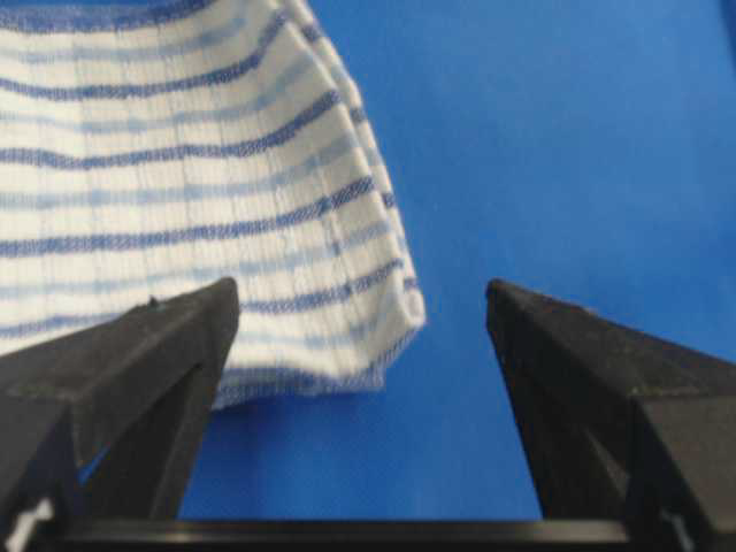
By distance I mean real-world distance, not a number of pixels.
distance from the point at [261, 424] to the point at [240, 412]:
0.7cm
the point at [444, 435] / the point at [639, 207] distance:
11.0cm
point-to-point distance the point at [434, 158]–the point at [334, 192]:
4.2cm
the point at [639, 207] distance to camera:
25.6cm
the point at [261, 424] depth (from camera):
20.7cm
measured depth of the point at [444, 435]:
21.5cm
